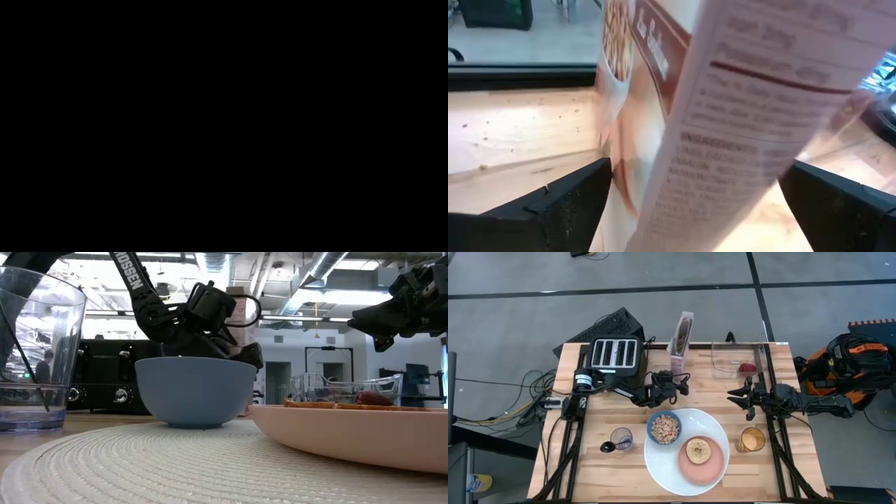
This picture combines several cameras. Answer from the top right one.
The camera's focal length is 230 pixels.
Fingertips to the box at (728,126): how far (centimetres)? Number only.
5.4
